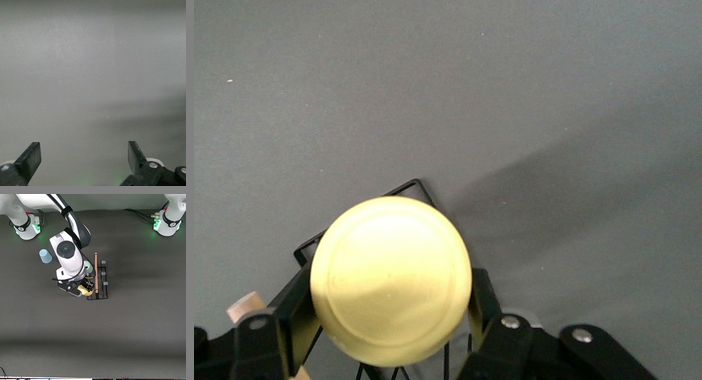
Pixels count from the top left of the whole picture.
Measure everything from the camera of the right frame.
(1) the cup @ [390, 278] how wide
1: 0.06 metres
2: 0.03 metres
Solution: 1
